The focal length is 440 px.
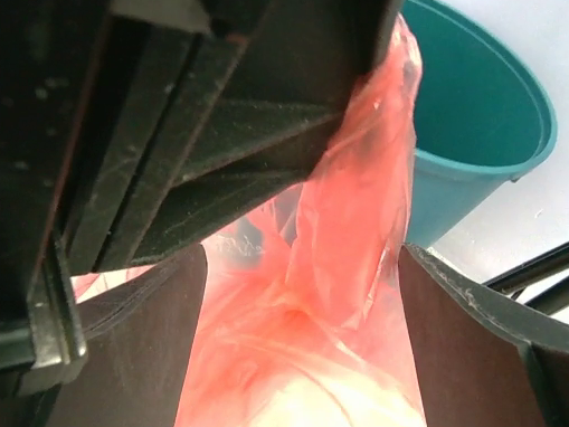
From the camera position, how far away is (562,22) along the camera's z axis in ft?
1.272

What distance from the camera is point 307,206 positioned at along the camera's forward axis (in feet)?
0.396

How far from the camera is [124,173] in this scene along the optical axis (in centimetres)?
4.8

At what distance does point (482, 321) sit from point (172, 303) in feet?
0.241

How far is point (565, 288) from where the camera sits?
31.9cm

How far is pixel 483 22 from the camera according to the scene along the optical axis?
1.406 ft

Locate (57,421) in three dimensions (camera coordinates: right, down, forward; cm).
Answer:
(-3.2, 3.0, 6.5)

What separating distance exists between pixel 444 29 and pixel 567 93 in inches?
5.39

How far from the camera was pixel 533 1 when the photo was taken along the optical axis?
1.291 feet

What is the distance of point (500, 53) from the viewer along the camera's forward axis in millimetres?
401

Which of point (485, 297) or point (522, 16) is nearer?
point (485, 297)

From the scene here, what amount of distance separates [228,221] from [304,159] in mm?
23

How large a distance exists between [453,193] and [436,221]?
0.047 meters

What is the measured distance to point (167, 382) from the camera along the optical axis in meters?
0.112

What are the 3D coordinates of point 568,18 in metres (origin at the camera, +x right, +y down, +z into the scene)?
(0.263, -0.180, 0.384)

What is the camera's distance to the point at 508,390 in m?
0.069

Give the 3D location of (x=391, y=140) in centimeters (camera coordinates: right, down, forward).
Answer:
(2.4, -1.7, 9.8)

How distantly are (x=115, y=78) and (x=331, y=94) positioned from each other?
0.048 metres

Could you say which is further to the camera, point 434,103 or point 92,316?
point 434,103

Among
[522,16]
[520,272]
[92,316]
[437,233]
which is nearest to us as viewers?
[92,316]

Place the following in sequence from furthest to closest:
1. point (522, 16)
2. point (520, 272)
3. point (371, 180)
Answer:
1. point (522, 16)
2. point (520, 272)
3. point (371, 180)

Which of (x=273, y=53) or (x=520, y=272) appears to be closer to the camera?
(x=273, y=53)

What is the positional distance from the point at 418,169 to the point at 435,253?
14.44 inches
